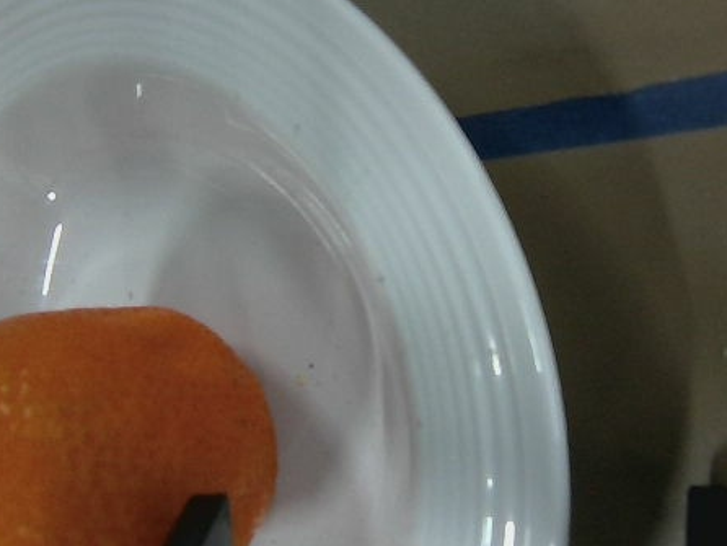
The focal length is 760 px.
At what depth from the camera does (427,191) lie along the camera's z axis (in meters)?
0.134

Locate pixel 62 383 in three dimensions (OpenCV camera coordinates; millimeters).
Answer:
(-56, 21, 146)

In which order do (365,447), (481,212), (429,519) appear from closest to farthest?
(481,212) → (429,519) → (365,447)

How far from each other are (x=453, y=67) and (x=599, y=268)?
5.2cm

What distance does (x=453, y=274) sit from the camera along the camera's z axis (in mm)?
134

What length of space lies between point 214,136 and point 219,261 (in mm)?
34

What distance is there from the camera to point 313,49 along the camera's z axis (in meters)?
0.142

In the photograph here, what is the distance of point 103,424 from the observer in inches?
5.63

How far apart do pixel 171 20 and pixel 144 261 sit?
6.9 cm

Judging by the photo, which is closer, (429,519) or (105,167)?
(429,519)

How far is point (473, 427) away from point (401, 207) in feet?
0.137

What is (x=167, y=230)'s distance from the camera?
0.198 m

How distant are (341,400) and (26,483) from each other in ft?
0.224

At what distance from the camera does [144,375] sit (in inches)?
6.03

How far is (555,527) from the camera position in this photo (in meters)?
0.129

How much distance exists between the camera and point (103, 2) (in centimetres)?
17.0

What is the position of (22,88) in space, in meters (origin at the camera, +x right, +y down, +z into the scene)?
(-0.086, -0.046, 0.192)

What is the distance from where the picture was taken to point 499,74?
0.155m

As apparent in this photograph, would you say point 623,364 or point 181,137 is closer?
point 623,364

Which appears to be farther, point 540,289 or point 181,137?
point 181,137

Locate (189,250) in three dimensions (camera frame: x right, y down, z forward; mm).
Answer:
(-44, -6, 196)

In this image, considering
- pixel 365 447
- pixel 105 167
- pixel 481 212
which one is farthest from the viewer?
pixel 105 167

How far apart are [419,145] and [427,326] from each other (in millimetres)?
33
